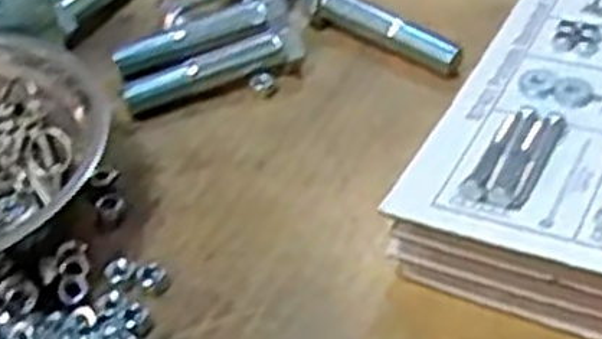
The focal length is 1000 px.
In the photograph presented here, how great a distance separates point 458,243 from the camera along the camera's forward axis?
0.511 meters

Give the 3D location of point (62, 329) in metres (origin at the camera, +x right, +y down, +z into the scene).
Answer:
(-0.124, 0.083, 0.524)

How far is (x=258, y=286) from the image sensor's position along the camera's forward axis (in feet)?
1.835

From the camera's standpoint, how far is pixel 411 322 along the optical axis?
1.748ft

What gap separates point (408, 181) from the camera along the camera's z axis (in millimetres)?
541

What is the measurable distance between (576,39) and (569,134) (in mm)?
99

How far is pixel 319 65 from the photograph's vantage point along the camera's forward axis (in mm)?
713

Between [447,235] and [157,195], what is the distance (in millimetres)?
199

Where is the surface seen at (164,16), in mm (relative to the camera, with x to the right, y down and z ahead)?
(-103, -115, 764)

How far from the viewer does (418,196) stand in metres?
0.531

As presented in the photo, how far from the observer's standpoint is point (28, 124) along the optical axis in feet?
2.088

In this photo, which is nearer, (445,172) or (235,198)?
(445,172)

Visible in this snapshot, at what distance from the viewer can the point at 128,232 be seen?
1.970 ft

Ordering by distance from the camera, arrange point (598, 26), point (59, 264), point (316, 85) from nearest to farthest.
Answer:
point (59, 264)
point (598, 26)
point (316, 85)

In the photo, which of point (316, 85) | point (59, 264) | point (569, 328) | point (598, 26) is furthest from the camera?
point (316, 85)

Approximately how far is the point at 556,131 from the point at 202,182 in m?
0.219

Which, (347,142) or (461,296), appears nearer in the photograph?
(461,296)

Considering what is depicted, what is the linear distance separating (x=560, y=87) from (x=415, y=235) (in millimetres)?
147

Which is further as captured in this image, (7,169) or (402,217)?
(7,169)

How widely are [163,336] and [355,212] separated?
138 millimetres

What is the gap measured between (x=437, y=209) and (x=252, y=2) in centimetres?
27.1

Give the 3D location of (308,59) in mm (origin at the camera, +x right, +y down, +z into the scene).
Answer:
(6, -78, 712)

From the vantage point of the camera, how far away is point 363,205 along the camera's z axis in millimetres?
604
